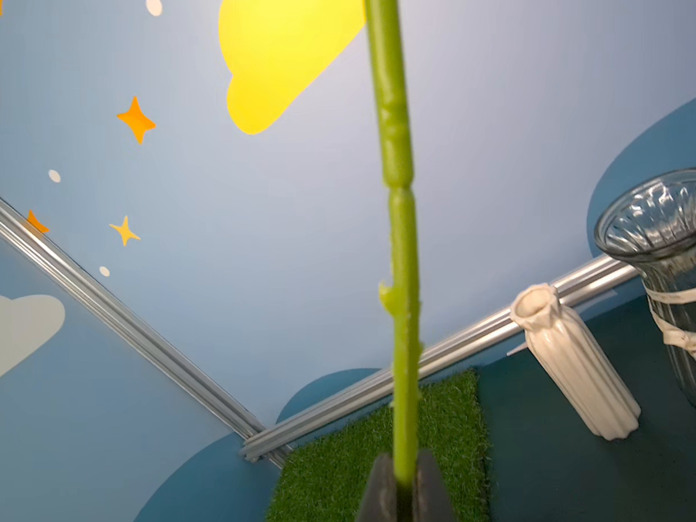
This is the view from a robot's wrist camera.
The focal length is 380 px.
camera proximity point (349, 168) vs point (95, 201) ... Point (349, 168).
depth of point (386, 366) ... 688 millimetres.
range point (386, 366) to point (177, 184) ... 446 millimetres.
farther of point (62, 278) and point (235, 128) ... Point (62, 278).
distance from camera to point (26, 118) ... 673 millimetres.
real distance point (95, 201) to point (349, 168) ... 462 millimetres.
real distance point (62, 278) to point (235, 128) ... 475 millimetres.
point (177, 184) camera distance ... 641 millimetres.
